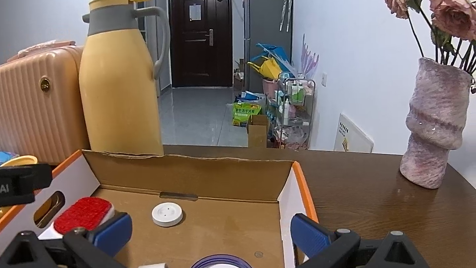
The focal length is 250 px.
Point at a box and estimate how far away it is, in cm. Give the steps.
Position in the image: (258, 123)
Endpoints: (246, 130), (267, 131)
Apparent size = sqrt((267 - 246)^2 + (131 - 130)^2) = 21 px
Physical size ≈ 17.5 cm
Depth = focal length * physical size / apparent size = 250 * 17.5 / 21 = 208.3 cm
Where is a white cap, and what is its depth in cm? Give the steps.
Position in the image: (166, 214)
Endpoints: (152, 217), (182, 212)
Apparent size = sqrt((182 - 152)^2 + (217 - 212)^2) = 30 px
Physical size ≈ 4.0 cm
Depth = focal length * physical size / apparent size = 250 * 4.0 / 30 = 33.3 cm
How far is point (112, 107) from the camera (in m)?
0.371
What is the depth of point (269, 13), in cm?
239.8
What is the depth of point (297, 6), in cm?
211.2
